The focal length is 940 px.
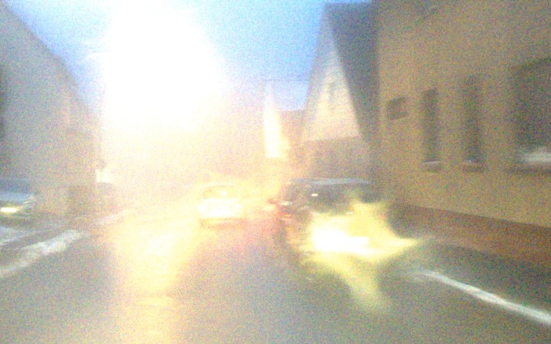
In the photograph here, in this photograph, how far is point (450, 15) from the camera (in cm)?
1831

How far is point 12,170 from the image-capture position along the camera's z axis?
4113cm

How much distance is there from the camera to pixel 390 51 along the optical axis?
23.3 metres

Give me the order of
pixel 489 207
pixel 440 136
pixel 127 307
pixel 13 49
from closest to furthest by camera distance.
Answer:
pixel 127 307
pixel 489 207
pixel 440 136
pixel 13 49

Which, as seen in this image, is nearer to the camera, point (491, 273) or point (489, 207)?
point (491, 273)

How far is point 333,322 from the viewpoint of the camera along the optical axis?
10.2m

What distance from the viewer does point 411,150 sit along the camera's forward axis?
21587 mm

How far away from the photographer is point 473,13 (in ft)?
55.6

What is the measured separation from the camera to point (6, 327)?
10.7 meters

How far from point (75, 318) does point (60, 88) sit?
104 ft

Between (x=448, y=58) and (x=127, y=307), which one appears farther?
(x=448, y=58)

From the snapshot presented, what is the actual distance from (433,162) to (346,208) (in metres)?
4.40

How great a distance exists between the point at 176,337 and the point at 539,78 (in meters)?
7.89

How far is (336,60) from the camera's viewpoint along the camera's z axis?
109 feet

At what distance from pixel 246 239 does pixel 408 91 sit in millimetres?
11079

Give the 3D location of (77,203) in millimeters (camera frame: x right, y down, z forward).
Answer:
(-10195, 1565, 48033)

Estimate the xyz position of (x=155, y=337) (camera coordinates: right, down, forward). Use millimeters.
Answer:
(-1210, 1599, 9433)

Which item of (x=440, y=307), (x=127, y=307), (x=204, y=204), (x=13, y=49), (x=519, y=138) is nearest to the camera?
(x=440, y=307)

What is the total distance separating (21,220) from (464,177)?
20373mm

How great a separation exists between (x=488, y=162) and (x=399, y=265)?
7.74 feet

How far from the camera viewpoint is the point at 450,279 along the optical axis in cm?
1401

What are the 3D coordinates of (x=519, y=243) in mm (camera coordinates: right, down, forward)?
(3877, 1086, 15115)

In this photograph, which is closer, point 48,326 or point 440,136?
point 48,326
